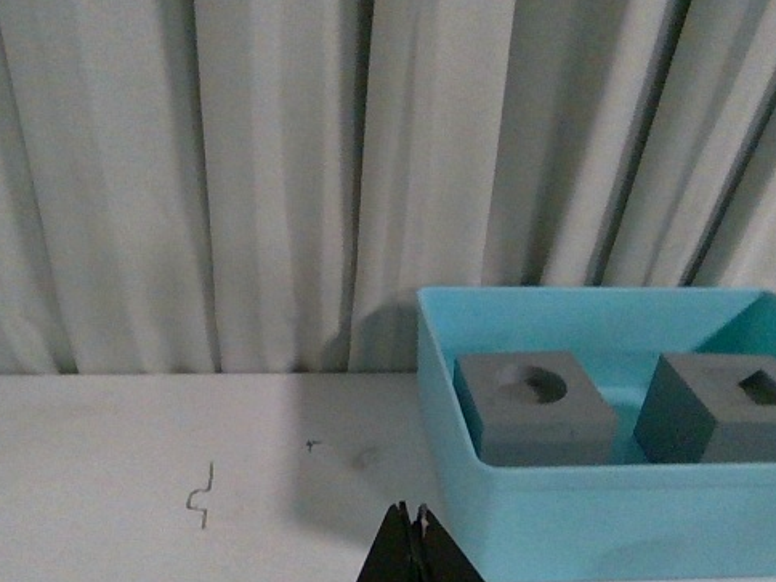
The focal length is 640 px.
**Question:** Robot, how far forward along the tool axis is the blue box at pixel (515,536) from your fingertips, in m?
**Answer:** ~0.204 m

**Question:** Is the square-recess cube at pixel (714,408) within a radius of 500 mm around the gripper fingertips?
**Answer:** yep

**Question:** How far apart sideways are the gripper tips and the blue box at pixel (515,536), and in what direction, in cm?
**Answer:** right: 9.7 cm

